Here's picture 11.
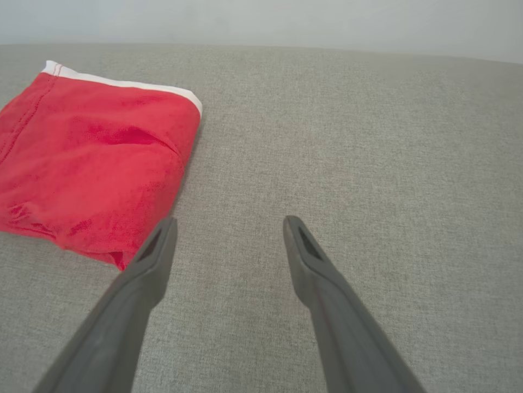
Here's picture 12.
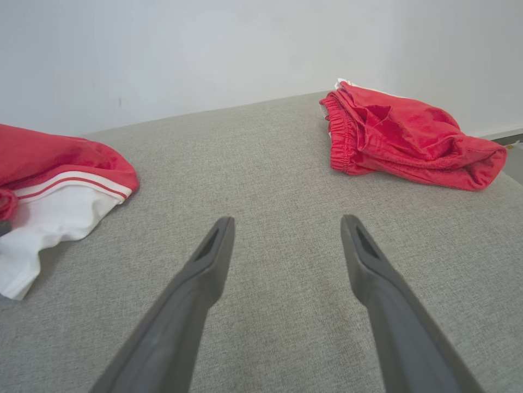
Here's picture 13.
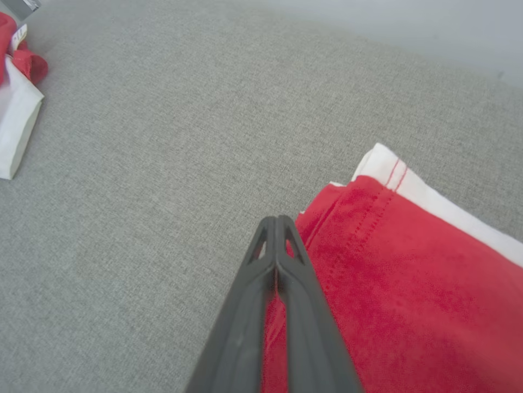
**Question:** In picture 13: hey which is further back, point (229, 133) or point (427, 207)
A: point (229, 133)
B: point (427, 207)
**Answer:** A

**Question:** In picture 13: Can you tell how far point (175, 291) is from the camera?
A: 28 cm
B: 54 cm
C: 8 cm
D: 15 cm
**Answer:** D

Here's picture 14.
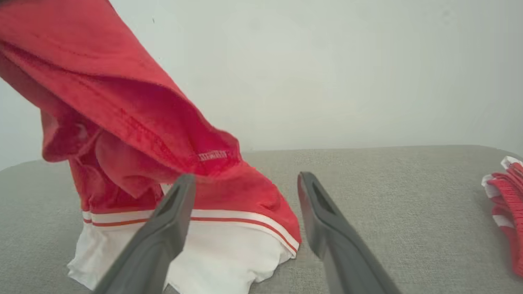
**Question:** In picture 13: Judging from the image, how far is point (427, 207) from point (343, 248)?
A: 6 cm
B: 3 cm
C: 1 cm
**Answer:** A

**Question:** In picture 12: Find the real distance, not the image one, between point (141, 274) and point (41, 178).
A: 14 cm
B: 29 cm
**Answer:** A

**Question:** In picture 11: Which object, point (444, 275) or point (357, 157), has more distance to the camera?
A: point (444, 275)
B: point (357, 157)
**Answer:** B

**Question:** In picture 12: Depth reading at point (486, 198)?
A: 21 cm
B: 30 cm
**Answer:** A

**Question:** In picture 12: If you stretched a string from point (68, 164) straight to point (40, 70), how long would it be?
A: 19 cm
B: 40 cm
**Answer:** B

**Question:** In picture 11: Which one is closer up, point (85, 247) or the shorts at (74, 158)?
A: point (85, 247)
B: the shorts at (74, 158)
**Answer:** A

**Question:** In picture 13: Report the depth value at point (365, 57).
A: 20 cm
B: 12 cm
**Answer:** A

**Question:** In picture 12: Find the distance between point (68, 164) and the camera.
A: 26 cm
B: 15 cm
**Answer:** A

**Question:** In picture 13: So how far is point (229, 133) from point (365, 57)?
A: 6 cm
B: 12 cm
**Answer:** B

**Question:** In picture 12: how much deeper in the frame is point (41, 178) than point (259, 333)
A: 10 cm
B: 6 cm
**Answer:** A

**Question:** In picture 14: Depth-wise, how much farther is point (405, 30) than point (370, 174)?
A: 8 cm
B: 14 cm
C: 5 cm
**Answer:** B

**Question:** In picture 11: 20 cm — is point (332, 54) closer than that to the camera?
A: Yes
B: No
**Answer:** B

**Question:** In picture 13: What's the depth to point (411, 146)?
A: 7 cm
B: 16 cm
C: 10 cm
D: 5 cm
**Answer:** B

